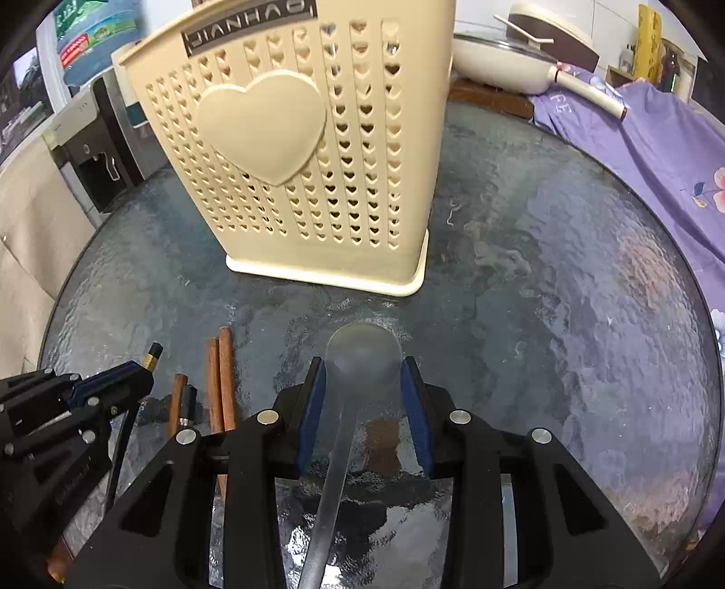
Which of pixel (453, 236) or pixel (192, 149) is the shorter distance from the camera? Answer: Pixel (192, 149).
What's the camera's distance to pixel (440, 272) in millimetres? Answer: 170mm.
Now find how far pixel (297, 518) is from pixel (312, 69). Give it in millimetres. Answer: 176mm.
